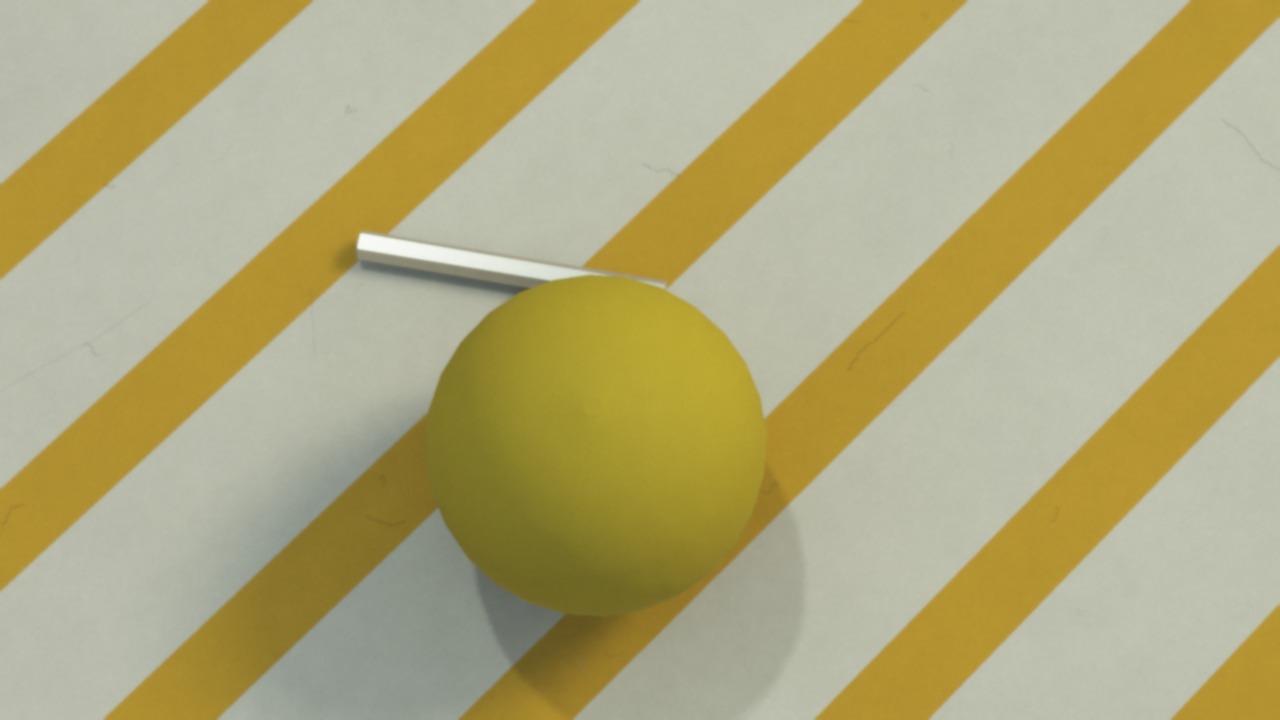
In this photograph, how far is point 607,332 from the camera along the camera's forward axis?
11.26 inches

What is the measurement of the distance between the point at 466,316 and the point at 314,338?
23 millimetres

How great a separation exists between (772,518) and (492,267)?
56 mm

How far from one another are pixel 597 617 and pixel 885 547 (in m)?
0.043

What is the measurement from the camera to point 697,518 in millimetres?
287

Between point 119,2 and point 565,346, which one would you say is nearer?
point 565,346

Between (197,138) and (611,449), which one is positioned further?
(197,138)

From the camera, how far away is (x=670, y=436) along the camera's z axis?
0.927 feet

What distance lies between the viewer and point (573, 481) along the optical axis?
281 millimetres

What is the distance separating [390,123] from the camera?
0.340 meters

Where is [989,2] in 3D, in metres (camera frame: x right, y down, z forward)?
(0.054, -0.055, 0.344)

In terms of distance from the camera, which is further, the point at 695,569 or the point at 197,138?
the point at 197,138

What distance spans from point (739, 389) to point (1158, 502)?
72 millimetres

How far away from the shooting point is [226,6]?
13.58 inches

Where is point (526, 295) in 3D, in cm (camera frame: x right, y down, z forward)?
(-1.5, -0.9, 29.7)

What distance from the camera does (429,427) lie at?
0.979 feet

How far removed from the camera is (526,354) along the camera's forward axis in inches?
11.25

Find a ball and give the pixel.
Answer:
(596, 445)
